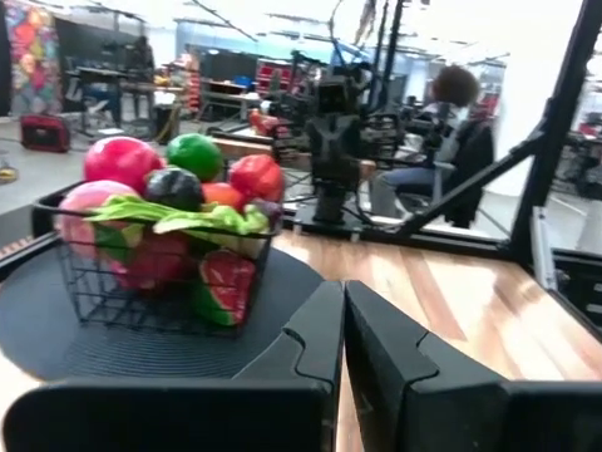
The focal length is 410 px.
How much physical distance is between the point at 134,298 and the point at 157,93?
552.4cm

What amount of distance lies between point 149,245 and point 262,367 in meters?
0.36

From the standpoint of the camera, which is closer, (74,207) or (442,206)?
(74,207)

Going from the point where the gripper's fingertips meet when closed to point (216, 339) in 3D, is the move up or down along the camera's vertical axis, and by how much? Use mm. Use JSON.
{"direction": "down", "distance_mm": 95}

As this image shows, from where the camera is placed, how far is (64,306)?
431 mm

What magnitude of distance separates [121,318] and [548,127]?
2.302 ft

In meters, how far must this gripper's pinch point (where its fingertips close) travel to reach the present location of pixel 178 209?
0.34

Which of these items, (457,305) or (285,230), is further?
(285,230)

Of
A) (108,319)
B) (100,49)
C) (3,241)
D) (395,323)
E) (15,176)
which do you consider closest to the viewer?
(395,323)

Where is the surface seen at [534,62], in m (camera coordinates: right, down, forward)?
(2.728, -1.907, 4.630)

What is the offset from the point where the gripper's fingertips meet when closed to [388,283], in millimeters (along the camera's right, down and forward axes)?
(115, 64, 483)

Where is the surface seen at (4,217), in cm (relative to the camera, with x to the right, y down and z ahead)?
(-203.9, -5.5, 282.7)

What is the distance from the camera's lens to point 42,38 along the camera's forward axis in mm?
4812

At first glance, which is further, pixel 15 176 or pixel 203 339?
pixel 15 176

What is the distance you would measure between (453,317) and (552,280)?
247 mm

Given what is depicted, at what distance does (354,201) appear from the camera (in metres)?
0.79

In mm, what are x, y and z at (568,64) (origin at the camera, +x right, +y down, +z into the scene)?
(432, -260, 638)

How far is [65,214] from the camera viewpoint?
352 millimetres

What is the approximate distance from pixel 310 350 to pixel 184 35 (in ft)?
19.24

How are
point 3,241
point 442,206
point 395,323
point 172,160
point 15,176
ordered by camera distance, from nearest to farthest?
point 395,323 → point 172,160 → point 442,206 → point 3,241 → point 15,176

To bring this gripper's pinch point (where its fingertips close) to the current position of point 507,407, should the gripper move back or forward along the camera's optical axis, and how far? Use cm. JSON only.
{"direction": "back", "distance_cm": 7.4}

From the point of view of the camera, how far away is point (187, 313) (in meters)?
0.45

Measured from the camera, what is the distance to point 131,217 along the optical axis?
349 millimetres

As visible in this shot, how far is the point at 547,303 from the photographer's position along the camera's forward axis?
586 mm

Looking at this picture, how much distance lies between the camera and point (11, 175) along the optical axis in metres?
3.73

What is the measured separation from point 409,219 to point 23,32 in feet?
18.61

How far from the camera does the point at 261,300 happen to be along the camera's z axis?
496mm
